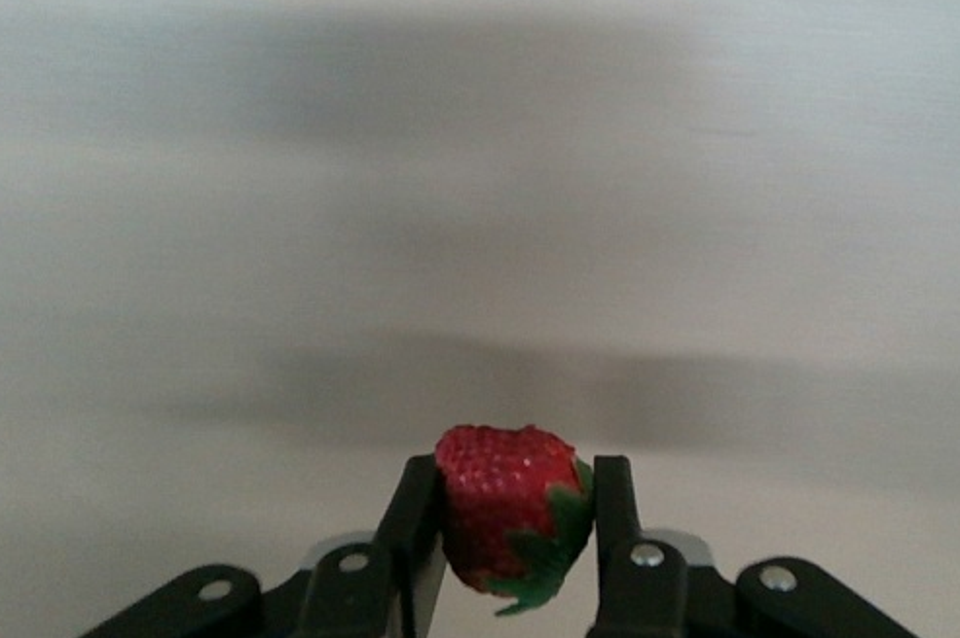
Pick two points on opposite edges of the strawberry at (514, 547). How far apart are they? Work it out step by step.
Actual size ≈ 3.8 cm
Edge pixels: (514, 430), (514, 613)
Size in the image = 613 - 430 = 183 px
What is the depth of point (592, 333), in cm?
20.3
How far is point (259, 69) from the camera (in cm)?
19.3
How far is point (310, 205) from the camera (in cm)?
20.1
